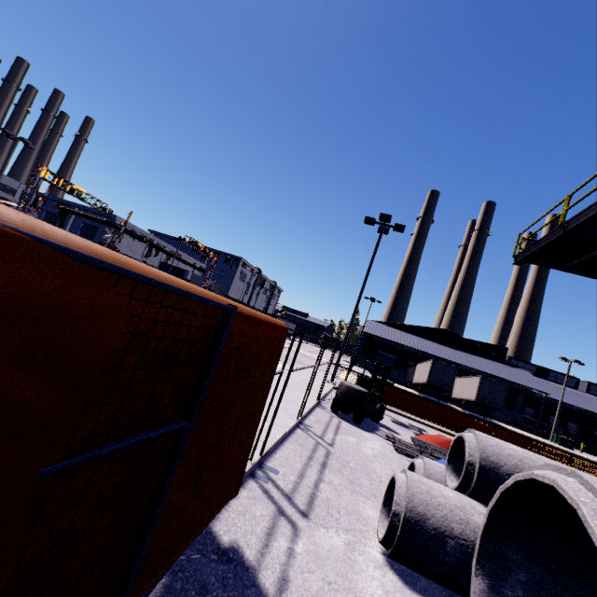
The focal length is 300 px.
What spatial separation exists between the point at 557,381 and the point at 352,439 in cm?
6099

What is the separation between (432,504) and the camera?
3707 millimetres

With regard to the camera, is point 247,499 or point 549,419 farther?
point 549,419

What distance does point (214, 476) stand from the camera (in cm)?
250

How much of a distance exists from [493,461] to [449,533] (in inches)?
46.7

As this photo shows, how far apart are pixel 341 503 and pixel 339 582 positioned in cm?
162

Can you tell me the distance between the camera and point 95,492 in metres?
1.18

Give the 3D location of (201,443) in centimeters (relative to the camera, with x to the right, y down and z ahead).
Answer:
(-67, 100, 206)

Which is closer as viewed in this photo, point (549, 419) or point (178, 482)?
point (178, 482)

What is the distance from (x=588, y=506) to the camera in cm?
202

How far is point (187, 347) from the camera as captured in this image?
1490 millimetres

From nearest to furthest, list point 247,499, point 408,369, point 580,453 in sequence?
point 247,499, point 580,453, point 408,369

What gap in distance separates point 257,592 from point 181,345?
8.72 ft

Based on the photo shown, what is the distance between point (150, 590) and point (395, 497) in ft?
9.42

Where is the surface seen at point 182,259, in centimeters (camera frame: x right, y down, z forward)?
(-2782, -927, 7150)

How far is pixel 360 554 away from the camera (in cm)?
361

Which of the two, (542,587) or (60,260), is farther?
(542,587)

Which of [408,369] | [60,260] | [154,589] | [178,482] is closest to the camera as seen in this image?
[60,260]

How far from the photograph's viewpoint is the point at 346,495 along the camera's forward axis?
16.2 ft

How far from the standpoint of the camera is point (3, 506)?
830 millimetres

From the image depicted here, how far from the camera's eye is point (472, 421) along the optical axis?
15.3 metres

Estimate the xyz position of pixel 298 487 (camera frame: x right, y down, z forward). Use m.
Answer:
(0.01, 2.94, 4.65)

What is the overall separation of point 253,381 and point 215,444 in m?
0.63
